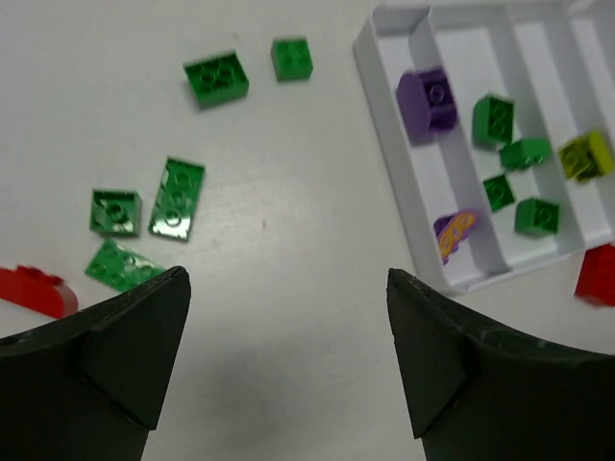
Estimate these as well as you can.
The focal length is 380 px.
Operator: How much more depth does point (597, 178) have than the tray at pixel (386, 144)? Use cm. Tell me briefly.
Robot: Point (597, 178) is farther from the camera than the tray at pixel (386, 144) by 6.0cm.
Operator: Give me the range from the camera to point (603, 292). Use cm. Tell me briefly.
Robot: The range from the camera to point (603, 292) is 38.1cm.
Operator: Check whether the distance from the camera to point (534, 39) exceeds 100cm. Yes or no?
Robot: no
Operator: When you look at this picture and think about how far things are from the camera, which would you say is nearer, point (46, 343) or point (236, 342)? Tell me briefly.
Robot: Between point (46, 343) and point (236, 342), the one that comes first in depth is point (46, 343).
